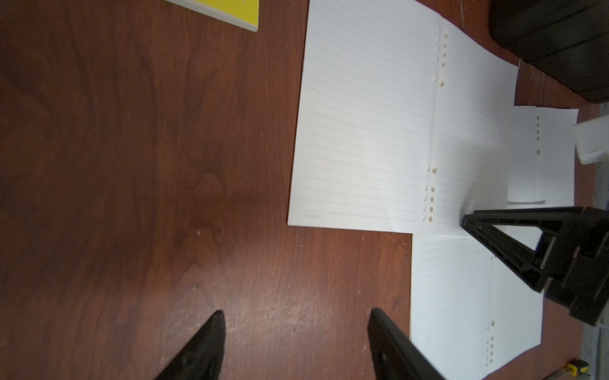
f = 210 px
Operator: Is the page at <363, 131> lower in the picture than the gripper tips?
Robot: No
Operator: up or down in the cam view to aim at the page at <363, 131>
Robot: Up
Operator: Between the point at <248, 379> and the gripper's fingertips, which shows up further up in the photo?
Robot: The gripper's fingertips
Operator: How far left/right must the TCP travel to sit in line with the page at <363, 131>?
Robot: 2.1 inches to the right
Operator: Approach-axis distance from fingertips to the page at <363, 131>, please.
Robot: 5.0 inches
